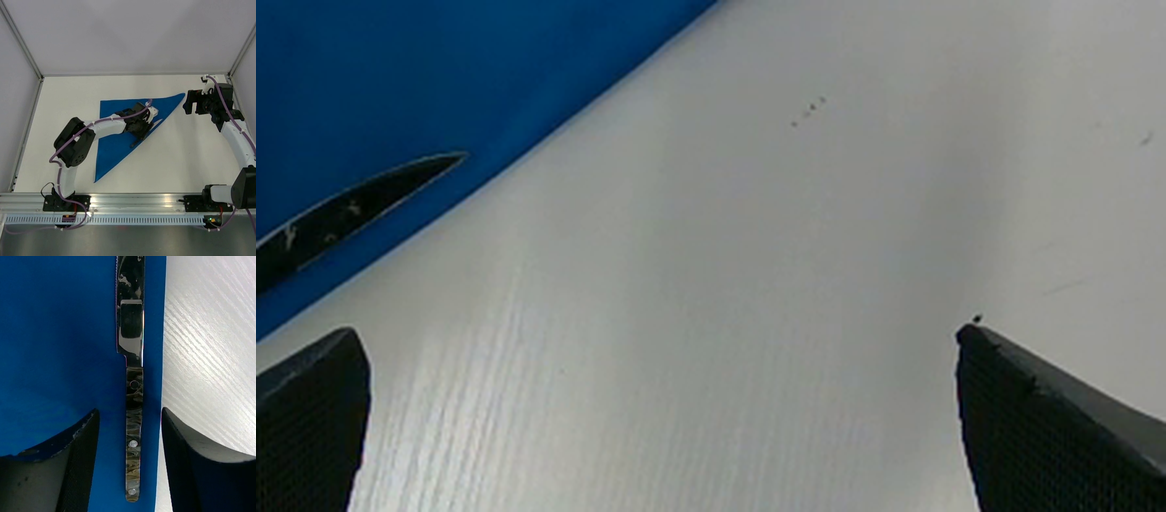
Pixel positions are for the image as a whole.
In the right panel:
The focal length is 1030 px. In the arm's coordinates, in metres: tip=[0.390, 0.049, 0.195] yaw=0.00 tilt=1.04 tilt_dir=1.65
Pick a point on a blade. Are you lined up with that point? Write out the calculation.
Blade: at (351, 215)
Spot straight below the gripper: (743, 360)
Error right in the image ≈ -0.133 m
Error up in the image ≈ 0.051 m
Image right, in the arm's axes = (cos(yaw), sin(yaw)) = (cos(0.00), sin(0.00)) = (1.000, 0.000)
Image up, in the arm's axes = (-sin(yaw), cos(yaw)) = (0.000, 1.000)
Move = error right * image right + error up * image up = -0.133 * (1.000, 0.000) + 0.051 * (0.000, 1.000) = (-0.133, 0.051) m
Target = tip + move = (0.390, 0.049) + (-0.133, 0.051) = (0.257, 0.100) m
Length of the move = sqrt((-0.133)^2 + 0.051^2) = 0.142 m
Lined up (within 0.02 m)? 0.142 >= 0.02, so no
